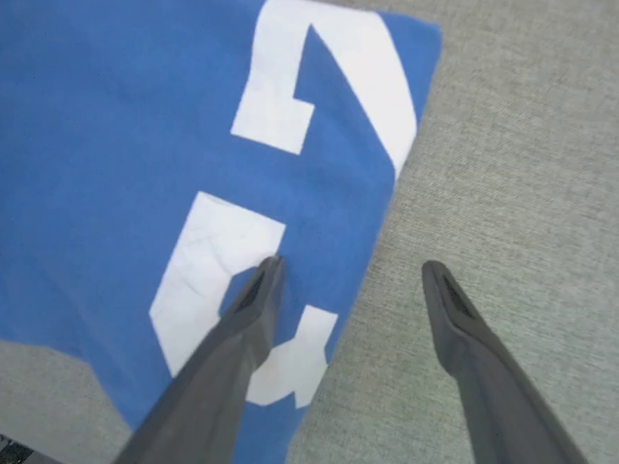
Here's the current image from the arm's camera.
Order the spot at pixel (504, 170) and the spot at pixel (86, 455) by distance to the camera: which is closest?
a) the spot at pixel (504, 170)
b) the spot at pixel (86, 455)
a) the spot at pixel (504, 170)
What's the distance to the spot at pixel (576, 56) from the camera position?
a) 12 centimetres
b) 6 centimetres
a) 12 centimetres
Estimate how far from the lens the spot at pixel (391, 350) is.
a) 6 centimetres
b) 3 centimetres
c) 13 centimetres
c) 13 centimetres
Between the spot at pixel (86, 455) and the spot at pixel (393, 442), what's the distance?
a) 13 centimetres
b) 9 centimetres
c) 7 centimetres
a) 13 centimetres
